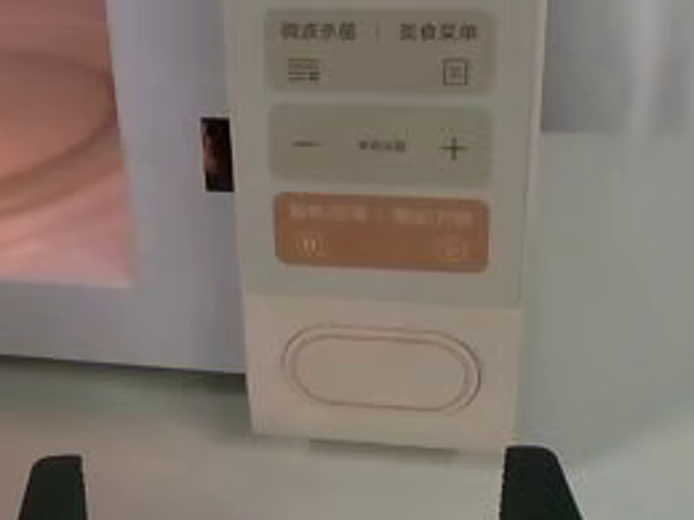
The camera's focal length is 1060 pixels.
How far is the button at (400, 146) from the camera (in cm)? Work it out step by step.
Actual size ≈ 5.7 cm
Edges: (270, 146), (489, 146)
Size in pixels = 489 - 270 = 219 px
Depth = focal length · actual size / size in pixels = 1060 · 5.7 / 219 = 27.6 cm
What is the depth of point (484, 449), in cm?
31.4
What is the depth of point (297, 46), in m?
0.271
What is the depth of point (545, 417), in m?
0.349
